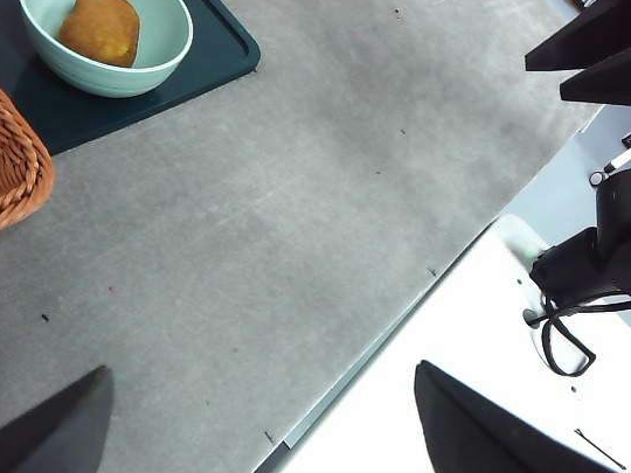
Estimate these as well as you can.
What distance is the brown oval fruit from the camera at? No need to be exact.
The brown oval fruit lies at roughly 38 centimetres from the camera.
Can you confirm the brown oval fruit lies to the right of the end effector?
No.
up or down, end-effector frame, gripper line to the brown oval fruit, how far
No need to be exact.
On the wrist cam picture, the brown oval fruit is away from where the fingers aim, vertically, by 9 centimetres up.
